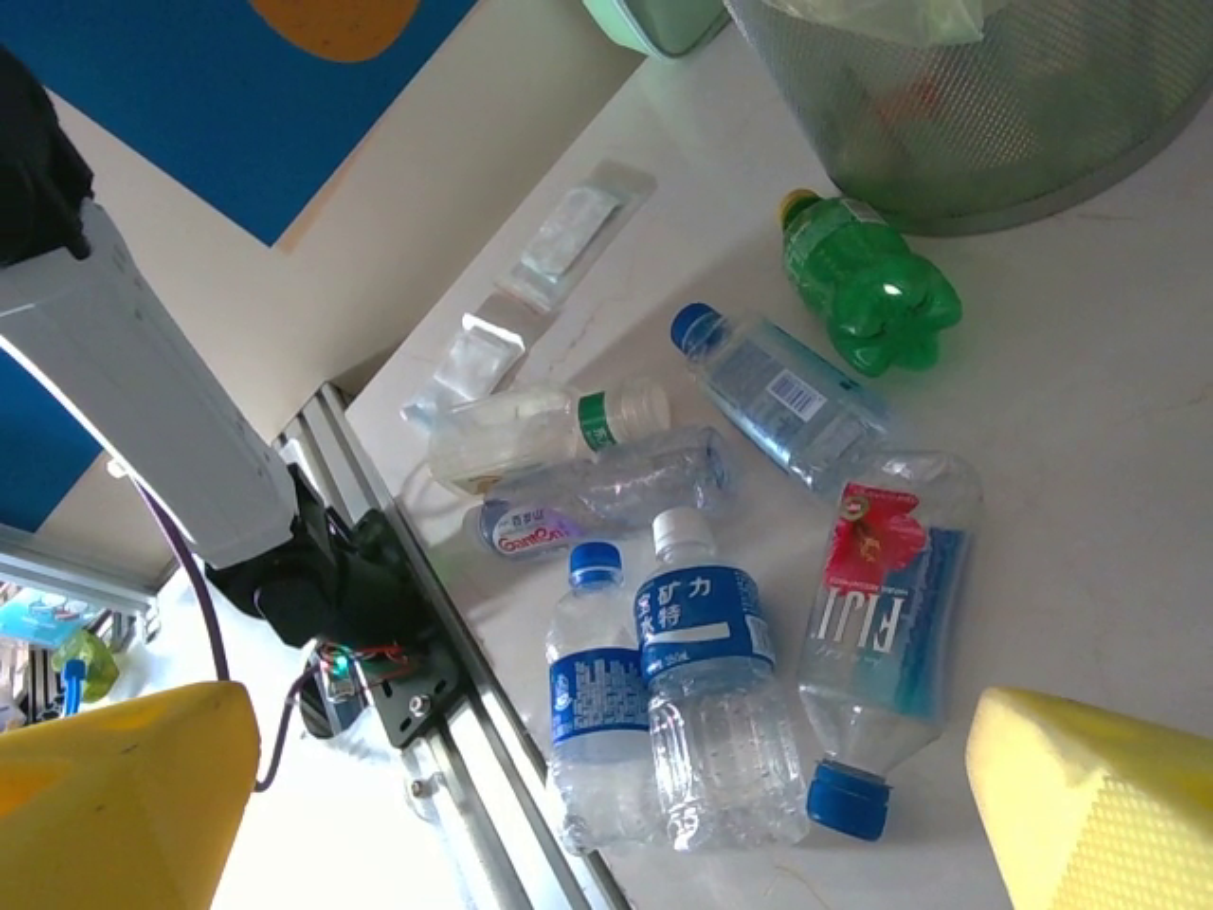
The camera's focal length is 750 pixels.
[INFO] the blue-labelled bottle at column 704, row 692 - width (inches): 2.3
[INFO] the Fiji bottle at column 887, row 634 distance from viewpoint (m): 0.299
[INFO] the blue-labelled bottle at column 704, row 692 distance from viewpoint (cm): 32.8
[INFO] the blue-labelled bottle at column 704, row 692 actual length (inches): 6.3
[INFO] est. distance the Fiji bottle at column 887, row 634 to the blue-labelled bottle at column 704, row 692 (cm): 8.3
